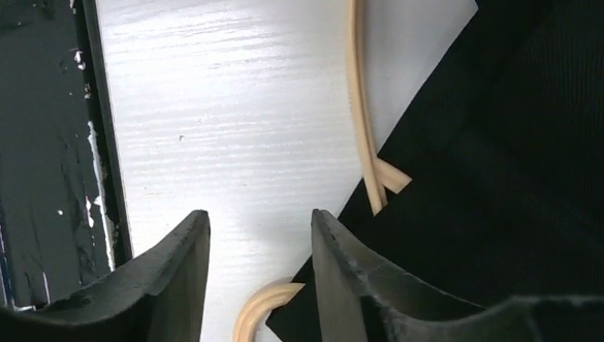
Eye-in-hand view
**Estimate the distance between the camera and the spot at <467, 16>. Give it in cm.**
From the lens, the spot at <467, 16> is about 19.3 centimeters away.

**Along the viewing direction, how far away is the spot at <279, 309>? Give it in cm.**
The spot at <279, 309> has a depth from the camera of 21.3 centimeters.

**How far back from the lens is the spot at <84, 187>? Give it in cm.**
The camera is separated from the spot at <84, 187> by 21.1 centimeters.

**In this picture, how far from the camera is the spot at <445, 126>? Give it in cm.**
From the viewpoint of this photo, the spot at <445, 126> is 19.7 centimeters away.

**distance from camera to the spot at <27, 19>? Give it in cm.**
The z-distance from the camera to the spot at <27, 19> is 20.1 centimeters.

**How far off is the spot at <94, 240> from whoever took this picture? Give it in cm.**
Relative to the camera, the spot at <94, 240> sits at a depth of 21.4 centimeters.

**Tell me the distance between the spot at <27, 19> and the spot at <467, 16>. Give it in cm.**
Measured in 3D, the distance from the spot at <27, 19> to the spot at <467, 16> is 20.0 centimeters.

